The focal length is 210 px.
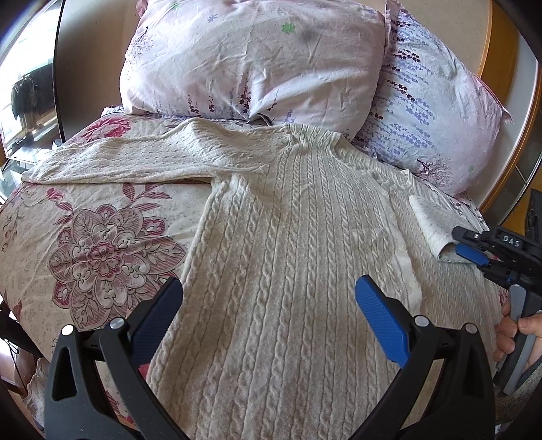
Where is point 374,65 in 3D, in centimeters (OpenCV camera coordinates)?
(19.3, -28.9, 26.7)

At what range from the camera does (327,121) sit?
33.1 centimetres

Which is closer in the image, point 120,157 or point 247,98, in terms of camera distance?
point 120,157

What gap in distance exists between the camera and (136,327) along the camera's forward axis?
61mm

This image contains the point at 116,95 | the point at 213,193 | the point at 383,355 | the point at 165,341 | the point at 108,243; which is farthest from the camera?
the point at 116,95

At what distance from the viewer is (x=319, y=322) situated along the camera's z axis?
0.460 feet

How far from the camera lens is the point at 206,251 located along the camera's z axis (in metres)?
0.155

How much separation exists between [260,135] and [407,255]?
284 mm

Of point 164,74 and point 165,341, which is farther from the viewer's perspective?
point 164,74

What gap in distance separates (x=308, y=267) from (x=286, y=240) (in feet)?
0.105

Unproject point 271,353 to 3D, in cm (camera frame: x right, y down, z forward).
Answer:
(0.1, 8.9, 11.8)

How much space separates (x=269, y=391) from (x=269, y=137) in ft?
1.115

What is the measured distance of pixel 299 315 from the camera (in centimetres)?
14.1

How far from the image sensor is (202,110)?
1.108 ft

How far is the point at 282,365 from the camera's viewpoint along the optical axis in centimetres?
11.3

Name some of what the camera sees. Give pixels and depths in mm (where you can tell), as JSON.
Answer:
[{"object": "bed", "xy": [85, 220]}, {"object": "sweater", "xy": [288, 264], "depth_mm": 170}]

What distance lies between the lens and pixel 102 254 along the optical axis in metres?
0.137

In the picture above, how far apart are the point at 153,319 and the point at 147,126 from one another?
36.6 centimetres
